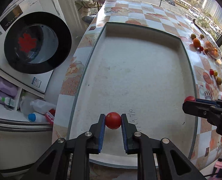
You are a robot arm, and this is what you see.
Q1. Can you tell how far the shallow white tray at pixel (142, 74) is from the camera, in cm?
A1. roughly 16.9 cm

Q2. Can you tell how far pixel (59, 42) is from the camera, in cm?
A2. roughly 42.9 cm

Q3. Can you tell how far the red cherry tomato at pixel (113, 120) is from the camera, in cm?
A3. roughly 10.7 cm

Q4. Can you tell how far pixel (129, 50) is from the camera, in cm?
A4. roughly 19.3 cm

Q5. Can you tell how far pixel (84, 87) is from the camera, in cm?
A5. roughly 15.5 cm

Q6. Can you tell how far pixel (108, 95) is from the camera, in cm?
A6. roughly 15.9 cm

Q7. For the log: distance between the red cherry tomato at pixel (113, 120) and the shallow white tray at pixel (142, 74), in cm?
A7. roughly 10.7 cm

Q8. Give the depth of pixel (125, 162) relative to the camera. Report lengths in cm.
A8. roughly 10.6 cm

